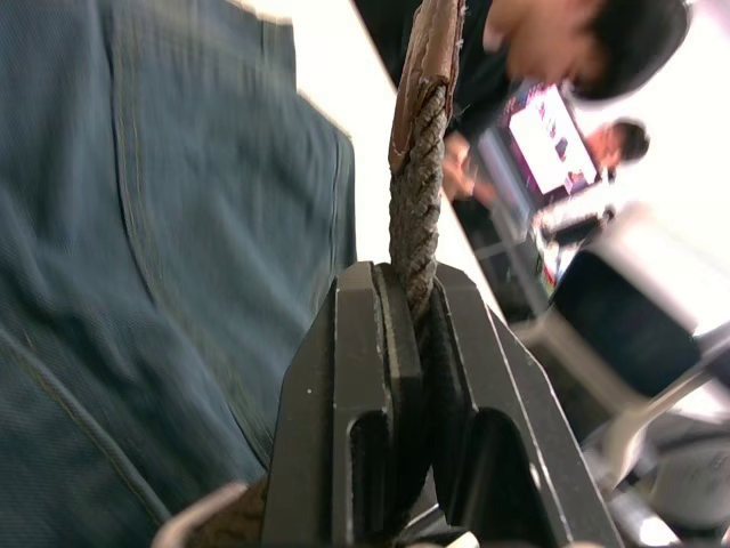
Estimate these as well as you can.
Along the camera's viewing axis, the woven strap seen at [416, 172] is 0.076 m out.
When the spot at pixel [160, 368] and the person seen at [572, 46] are compared by distance to the camera, the closer is the spot at pixel [160, 368].
From the look of it, the spot at pixel [291, 158] is 0.277 m from the camera.
From the look of it, the spot at pixel [413, 464] is 0.065 m from the camera.
